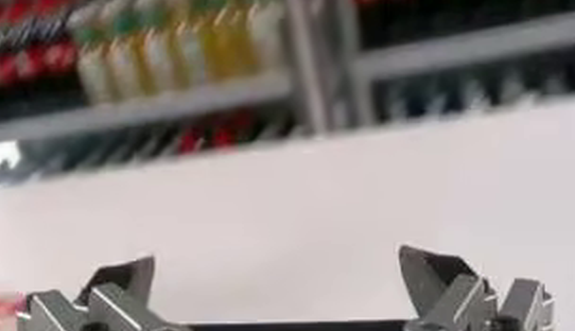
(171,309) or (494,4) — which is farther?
(494,4)

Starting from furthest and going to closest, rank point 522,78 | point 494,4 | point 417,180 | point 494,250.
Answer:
point 522,78, point 494,4, point 417,180, point 494,250

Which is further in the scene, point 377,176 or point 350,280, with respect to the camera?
point 377,176

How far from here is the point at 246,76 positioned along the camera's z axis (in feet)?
3.871

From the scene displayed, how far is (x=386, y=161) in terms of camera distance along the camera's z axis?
0.520m

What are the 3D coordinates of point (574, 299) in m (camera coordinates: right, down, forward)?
(0.144, 0.067, 0.325)

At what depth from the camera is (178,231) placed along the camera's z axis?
49.7cm

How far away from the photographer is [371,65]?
3.568 ft

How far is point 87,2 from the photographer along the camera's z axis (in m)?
1.291

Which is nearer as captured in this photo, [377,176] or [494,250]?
[494,250]

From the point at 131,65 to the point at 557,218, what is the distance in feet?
3.196

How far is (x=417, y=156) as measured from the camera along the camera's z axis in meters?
0.517

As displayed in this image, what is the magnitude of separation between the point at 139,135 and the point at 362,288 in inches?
47.79

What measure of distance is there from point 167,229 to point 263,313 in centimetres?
15.8

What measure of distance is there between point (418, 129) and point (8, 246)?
380mm

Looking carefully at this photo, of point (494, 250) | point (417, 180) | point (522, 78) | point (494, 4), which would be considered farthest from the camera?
point (522, 78)

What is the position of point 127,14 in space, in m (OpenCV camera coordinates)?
(-0.313, -0.296, 1.201)

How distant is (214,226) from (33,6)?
3.298ft

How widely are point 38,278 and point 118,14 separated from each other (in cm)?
81.6

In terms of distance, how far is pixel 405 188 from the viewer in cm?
47.2

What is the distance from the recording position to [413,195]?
460mm

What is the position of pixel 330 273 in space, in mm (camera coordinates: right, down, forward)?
(26, 67, 396)

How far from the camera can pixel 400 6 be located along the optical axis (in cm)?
107.8
